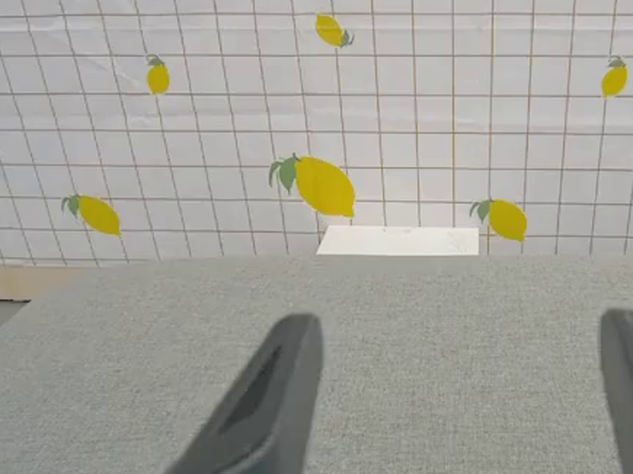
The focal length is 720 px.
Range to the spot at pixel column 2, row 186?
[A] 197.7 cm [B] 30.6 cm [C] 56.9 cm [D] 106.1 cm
D
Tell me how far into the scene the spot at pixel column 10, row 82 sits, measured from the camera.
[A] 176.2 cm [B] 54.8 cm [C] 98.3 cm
C
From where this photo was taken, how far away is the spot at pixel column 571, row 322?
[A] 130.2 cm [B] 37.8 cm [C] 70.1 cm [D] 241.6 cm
B
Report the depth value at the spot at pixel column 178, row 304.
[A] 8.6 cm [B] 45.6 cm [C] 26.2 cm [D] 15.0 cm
B
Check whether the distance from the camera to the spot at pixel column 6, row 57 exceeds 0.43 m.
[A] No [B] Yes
B
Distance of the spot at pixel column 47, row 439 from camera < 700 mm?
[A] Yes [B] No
A
